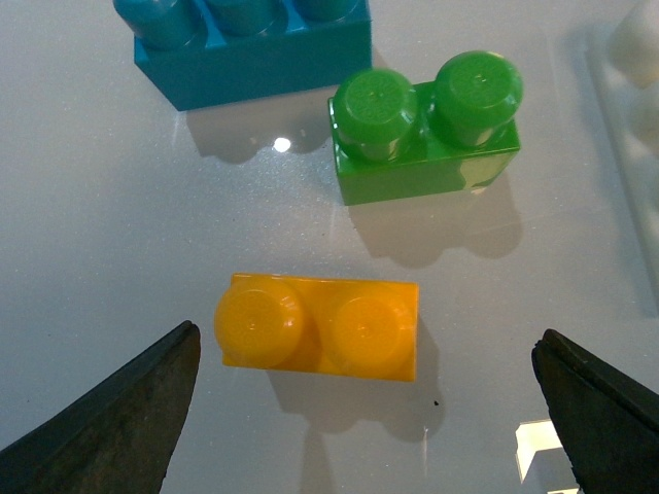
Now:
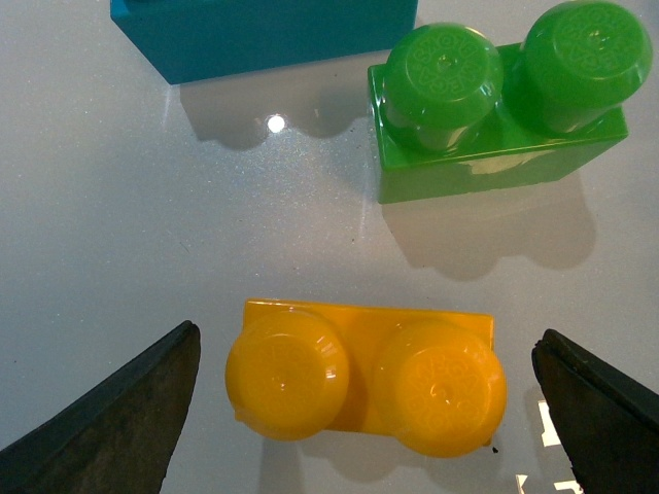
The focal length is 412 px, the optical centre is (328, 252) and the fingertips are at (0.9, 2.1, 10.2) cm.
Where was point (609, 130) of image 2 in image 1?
[507, 143]
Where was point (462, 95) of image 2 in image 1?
[385, 119]
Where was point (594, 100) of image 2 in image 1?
[484, 122]
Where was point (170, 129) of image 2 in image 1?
[178, 147]
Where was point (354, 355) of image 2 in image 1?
[312, 314]
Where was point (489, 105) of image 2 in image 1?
[407, 127]
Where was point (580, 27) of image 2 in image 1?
[468, 71]
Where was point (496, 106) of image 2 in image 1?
[422, 126]
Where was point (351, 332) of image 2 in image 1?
[311, 297]
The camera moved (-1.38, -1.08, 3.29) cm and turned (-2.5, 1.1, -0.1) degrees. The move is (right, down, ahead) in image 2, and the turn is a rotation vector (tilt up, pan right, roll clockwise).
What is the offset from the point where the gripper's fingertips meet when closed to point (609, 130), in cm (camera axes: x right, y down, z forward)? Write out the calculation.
In image 1: (507, 143)
Lens distortion: small
Corrected for the turn = (507, 143) rotated by (2.5, -1.1, 0.1) degrees = (500, 125)
Parallax in x = 500 - 609 = -109 px
Pixels from centre = 500 - 328 = 172 px
Depth = (focal length * move right - pixels from centre * move ahead) / parallax = (412 * (-1.38) - 172 * 3.29) / (-109) = (-568.56 - 565.88) / (-109) = -1134.44 / (-109) = 10.4 cm
Right of the camera = (x - centre x) * depth / focal length = (609 - 328) * 10.4 / 412 = 7.1 cm
Down from the camera = (y - centre y) * depth / focal length = (130 - 252) * 10.4 / 412 = -3.1 cm
From the fingertips = (right, down, depth) - fingertips = (7.1, -3.1, 10.4) - (0.9, 2.1, 10.2) = (6.2, -5.2, 0.2) cm
Is that point where the fingertips would close? no
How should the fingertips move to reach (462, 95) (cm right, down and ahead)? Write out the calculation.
In image 1: (385, 119)
Lens distortion: small
Corrected for the turn = (385, 119) rotated by (2.5, -1.1, 0.1) degrees = (378, 99)
Parallax in x = 378 - 462 = -84 px
Pixels from centre = 378 - 328 = 50 px
Depth = (focal length * move right - pixels from centre * move ahead) / parallax = (412 * (-1.38) - 50 * 3.29) / (-84) = (-568.56 - 164.5) / (-84) = -733.06 / (-84) = 8.7 cm
Right of the camera = (x - centre x) * depth / focal length = (462 - 328) * 8.7 / 412 = 2.8 cm
Down from the camera = (y - centre y) * depth / focal length = (95 - 252) * 8.7 / 412 = -3.3 cm
From the fingertips = (right, down, depth) - fingertips = (2.8, -3.3, 8.7) - (0.9, 2.1, 10.2) = (1.9, -5.4, -1.5) cm
Is that point where the fingertips would close? no
